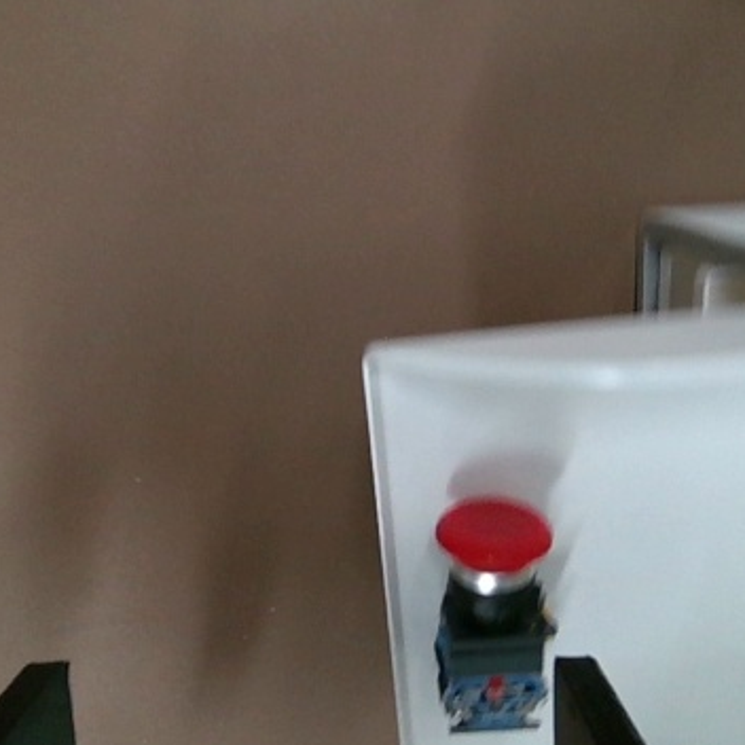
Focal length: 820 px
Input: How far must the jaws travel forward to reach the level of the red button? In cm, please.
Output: 7.7
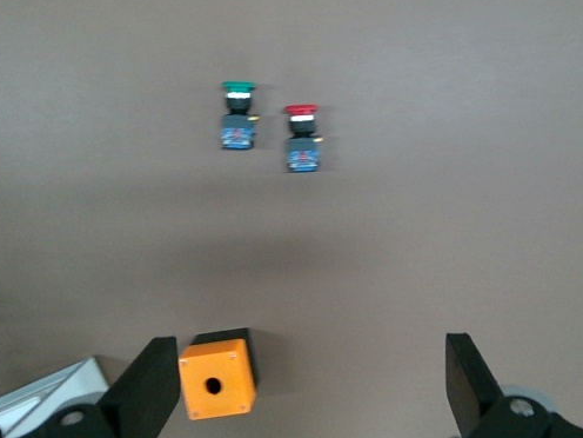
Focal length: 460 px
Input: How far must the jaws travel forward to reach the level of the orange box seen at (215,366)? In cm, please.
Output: 34.2
